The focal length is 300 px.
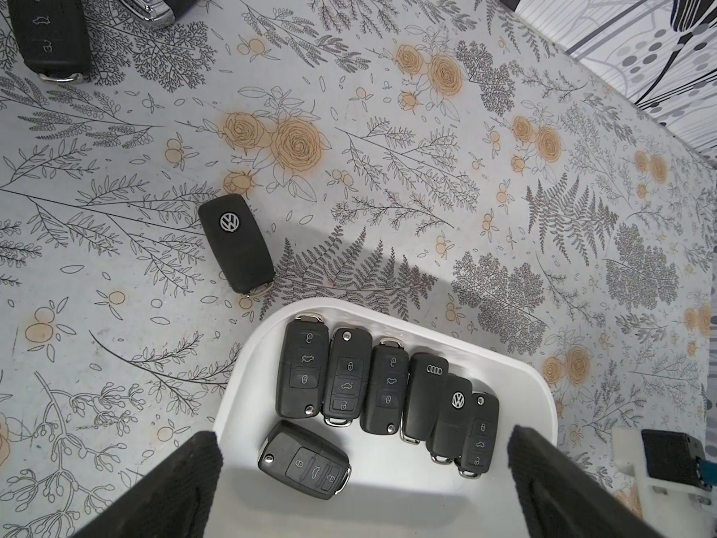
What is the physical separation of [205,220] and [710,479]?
0.400m

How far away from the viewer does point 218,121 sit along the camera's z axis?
22.9 cm

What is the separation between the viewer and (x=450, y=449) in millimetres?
255

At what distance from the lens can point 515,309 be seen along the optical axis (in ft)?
1.042

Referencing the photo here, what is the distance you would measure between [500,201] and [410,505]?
0.285 meters

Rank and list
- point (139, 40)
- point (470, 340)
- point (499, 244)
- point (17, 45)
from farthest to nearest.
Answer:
point (499, 244)
point (470, 340)
point (139, 40)
point (17, 45)

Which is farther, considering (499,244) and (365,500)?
(499,244)

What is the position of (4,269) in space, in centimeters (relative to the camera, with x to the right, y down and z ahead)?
(-21.1, 0.0, 18.1)

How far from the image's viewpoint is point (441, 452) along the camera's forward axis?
253mm

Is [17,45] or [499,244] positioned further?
[499,244]

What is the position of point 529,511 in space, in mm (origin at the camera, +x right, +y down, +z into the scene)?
(42, 56, 73)

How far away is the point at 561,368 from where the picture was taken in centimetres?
33.5

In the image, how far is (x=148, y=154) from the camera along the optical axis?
211 millimetres

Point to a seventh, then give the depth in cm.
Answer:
(302, 461), 21.4 cm

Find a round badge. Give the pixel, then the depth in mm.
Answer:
[230,222], 210 mm

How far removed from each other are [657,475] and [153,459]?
35.4cm

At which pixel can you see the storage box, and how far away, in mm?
[528, 386], 239 mm

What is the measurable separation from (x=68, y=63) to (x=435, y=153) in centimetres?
27.7

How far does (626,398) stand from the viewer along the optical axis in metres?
0.372

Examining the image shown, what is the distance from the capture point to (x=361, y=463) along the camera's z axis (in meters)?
0.246
